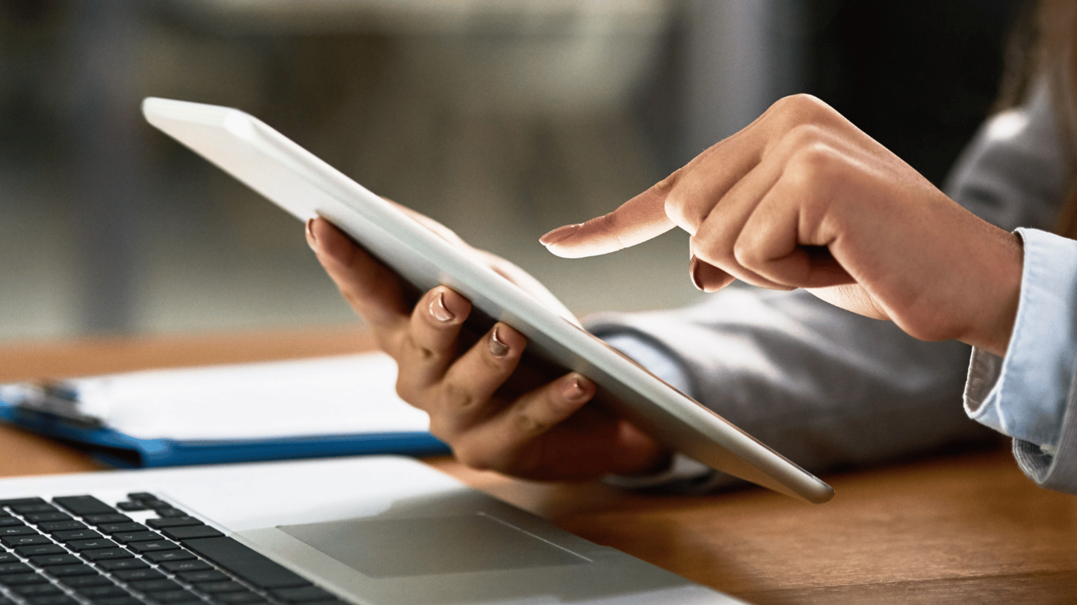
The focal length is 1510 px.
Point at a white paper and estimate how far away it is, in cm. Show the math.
Pixel: (254, 398)
Endpoints: (80, 405), (422, 411)
Size in the image = √((422 − 80)² + (411 − 405)²) = 342 px
True size ≈ 17.5 cm
Distance from the camera = focal length × true size / size in the image = 1510 × 17.5 / 342 = 77.3 cm
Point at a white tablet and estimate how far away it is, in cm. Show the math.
Pixel: (471, 281)
Endpoints: (148, 98), (821, 502)
Size in the image = √((821 − 148)² + (502 − 98)²) = 785 px
True size ≈ 26.9 cm
Distance from the camera = focal length × true size / size in the image = 1510 × 26.9 / 785 = 51.7 cm
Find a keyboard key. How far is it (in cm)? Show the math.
Pixel: (245, 563)
Endpoints: (187, 540), (309, 585)
Size in the image = √((309 − 187)² + (585 − 540)²) = 130 px
True size ≈ 4.3 cm
Distance from the camera = focal length × true size / size in the image = 1510 × 4.3 / 130 = 49.9 cm
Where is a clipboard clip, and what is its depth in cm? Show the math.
Pixel: (54, 403)
Endpoints: (21, 389), (100, 421)
Size in the image = √((100 − 21)² + (421 − 389)²) = 85 px
True size ≈ 4.3 cm
Distance from the camera = focal length × true size / size in the image = 1510 × 4.3 / 85 = 76.4 cm
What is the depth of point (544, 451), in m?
0.644
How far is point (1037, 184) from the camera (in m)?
0.877
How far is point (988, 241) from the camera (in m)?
0.504
